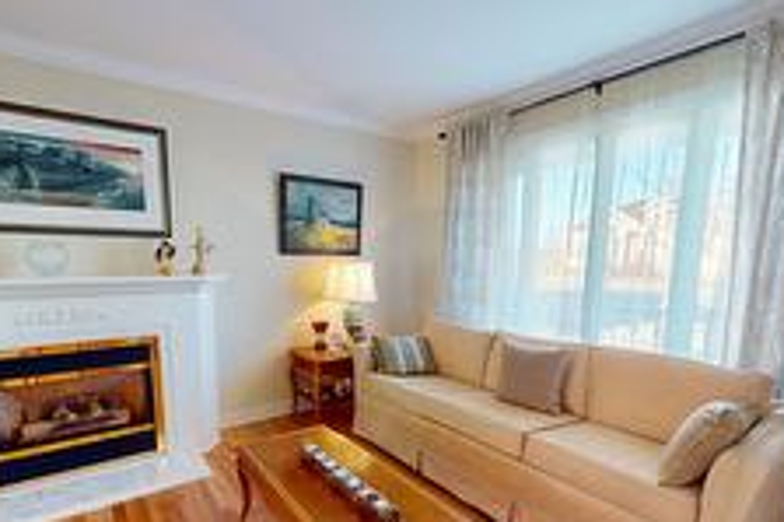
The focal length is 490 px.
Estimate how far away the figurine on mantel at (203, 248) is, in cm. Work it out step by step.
Endpoints: (203, 226), (199, 276)
Physical size ≈ 30.4 cm
Size in the image = √((203 − 199)² + (276 − 226)²) = 50 px
Distance = focal length × physical size ÷ size in the image = 490 × 30.4 ÷ 50 = 297.9 cm
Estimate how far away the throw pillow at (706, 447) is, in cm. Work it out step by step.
Endpoints: (742, 402), (661, 485)
Physical size ≈ 38.9 cm
Size in the image = √((742 − 661)² + (485 − 402)²) = 116 px
Distance = focal length × physical size ÷ size in the image = 490 × 38.9 ÷ 116 = 164.3 cm
